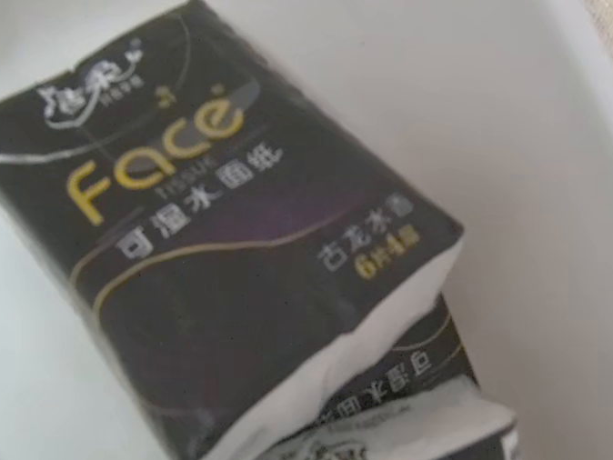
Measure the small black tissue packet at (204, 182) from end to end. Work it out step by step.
Physical size ~ 5.6 cm
Opposite edges: (108, 44), (345, 384)
Size in the image = sqrt((345 - 108)**2 + (384 - 44)**2) = 414 px
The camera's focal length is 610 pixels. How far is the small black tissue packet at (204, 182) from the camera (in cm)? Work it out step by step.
Depth = focal length * physical size / size in the image = 610 * 5.6 / 414 = 8.3 cm
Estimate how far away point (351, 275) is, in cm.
7.8
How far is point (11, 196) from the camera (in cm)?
8.0
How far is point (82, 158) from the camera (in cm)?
8.2
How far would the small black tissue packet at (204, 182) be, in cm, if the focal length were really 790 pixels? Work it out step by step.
Depth = focal length * physical size / size in the image = 790 * 5.6 / 414 = 10.7 cm
